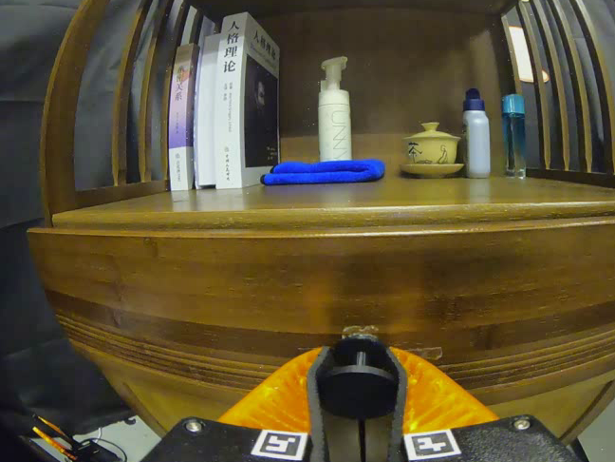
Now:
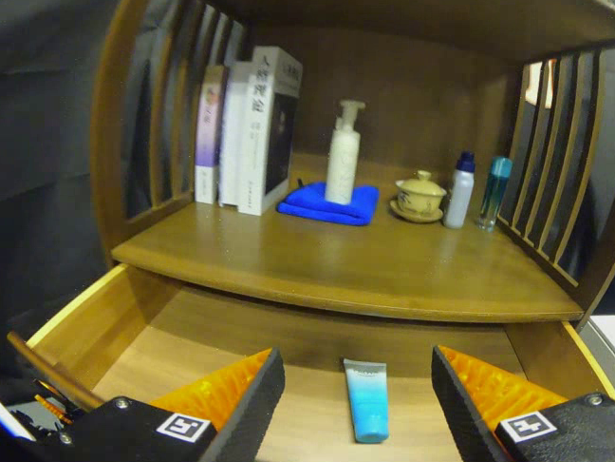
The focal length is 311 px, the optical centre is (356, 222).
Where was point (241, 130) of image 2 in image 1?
[214, 96]
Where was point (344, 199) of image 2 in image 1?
[343, 158]
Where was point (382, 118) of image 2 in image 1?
[370, 86]
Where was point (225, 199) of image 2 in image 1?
[202, 179]
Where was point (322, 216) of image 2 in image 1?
[318, 177]
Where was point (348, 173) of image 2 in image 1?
[343, 133]
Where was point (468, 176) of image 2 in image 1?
[480, 114]
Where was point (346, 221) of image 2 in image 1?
[349, 178]
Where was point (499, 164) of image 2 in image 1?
[510, 101]
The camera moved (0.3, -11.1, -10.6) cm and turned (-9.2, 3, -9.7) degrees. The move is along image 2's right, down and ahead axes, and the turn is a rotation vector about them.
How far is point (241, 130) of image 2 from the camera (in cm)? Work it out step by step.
In image 1: (214, 96)
Lens distortion: too large to triangulate
Depth by eye ~ 38.9 cm
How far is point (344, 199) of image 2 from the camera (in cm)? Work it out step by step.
In image 1: (343, 158)
Lens distortion: too large to triangulate
Depth by eye ~ 48.9 cm
